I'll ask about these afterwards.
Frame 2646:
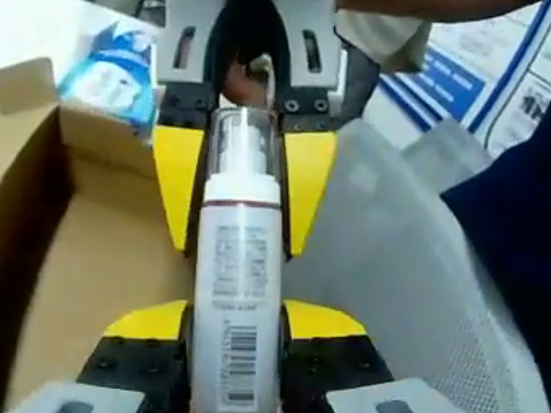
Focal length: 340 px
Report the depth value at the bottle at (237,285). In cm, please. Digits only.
10.6
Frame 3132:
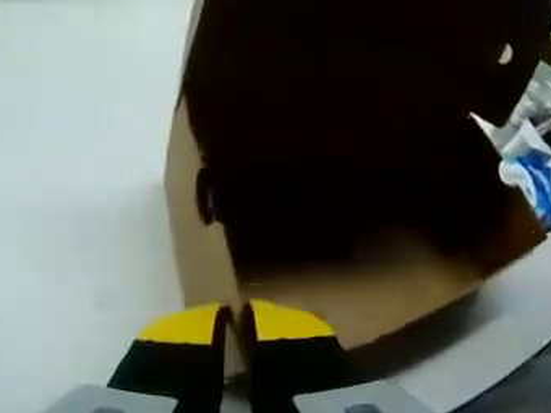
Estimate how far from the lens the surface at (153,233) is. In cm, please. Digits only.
22.1
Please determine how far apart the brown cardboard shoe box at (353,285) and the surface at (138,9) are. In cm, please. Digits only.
42.0
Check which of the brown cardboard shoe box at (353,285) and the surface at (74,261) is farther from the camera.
brown cardboard shoe box at (353,285)
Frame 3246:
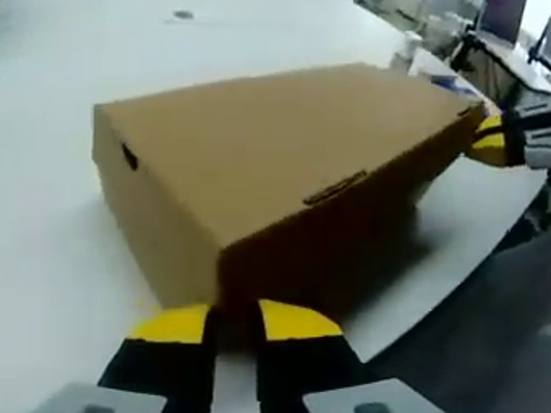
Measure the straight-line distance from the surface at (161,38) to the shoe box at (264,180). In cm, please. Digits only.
44.8
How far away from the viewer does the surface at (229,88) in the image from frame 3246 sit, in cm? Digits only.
21.5
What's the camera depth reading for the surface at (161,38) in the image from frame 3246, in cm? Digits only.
46.7
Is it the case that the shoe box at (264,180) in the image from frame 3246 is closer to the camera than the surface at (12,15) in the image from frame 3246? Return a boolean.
true
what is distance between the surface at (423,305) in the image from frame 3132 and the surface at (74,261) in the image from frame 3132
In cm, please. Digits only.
25.4
